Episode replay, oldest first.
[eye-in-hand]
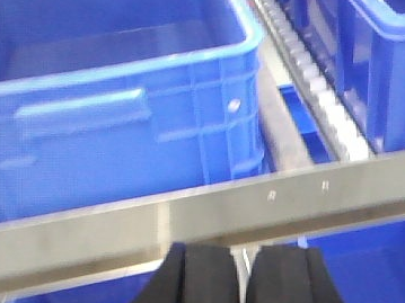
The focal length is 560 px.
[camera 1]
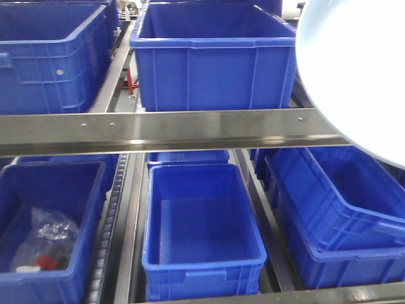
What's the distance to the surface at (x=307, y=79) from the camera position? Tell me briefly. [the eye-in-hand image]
Depth: 70.4 cm.
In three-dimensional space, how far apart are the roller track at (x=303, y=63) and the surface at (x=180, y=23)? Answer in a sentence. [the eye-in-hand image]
The distance is about 24.2 cm.
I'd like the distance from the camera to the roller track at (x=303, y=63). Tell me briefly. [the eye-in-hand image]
Approximately 73.1 cm.
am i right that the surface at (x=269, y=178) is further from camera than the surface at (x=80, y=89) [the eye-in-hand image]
Yes
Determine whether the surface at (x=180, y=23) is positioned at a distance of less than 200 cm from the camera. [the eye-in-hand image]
Yes
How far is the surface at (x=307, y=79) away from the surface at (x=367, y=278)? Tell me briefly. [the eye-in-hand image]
Roughly 51.5 cm.
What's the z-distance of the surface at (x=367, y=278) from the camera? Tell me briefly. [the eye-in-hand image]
105.0 cm from the camera.
